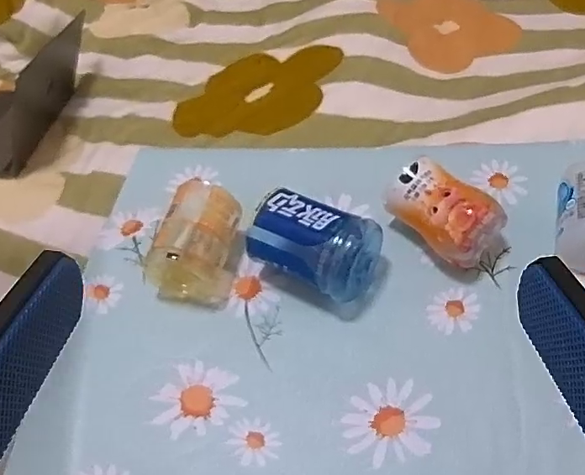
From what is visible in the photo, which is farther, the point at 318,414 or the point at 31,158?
the point at 31,158

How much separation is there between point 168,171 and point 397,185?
0.764ft

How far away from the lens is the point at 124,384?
370 millimetres

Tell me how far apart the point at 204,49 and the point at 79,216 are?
454 mm

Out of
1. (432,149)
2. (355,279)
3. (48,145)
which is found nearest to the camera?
(355,279)

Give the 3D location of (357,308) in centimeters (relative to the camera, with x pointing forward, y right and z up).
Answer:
(39.4, 4.9, -5.5)

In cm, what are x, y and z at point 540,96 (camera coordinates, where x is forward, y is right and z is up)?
(68.5, 37.0, 19.4)

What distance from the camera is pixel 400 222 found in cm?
43.6

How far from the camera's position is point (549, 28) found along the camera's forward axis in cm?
87.6

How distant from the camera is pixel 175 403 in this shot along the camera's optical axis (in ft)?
1.177

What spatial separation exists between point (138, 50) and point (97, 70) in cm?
9.8

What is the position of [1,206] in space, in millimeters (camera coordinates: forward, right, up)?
(767, -482, 26)

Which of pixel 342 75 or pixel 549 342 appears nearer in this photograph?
pixel 549 342

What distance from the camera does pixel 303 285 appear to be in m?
0.412

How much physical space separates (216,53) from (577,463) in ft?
3.058

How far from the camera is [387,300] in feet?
1.291

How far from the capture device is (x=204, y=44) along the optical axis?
3.280ft

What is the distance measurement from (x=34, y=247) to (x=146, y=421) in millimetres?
500

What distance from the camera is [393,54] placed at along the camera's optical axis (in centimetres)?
85.4

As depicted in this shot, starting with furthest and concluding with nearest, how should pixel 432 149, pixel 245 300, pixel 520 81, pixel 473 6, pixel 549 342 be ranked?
1. pixel 473 6
2. pixel 520 81
3. pixel 432 149
4. pixel 245 300
5. pixel 549 342

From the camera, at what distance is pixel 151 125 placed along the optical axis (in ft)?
2.796

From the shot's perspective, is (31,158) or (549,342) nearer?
(549,342)

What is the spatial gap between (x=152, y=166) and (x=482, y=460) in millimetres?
402
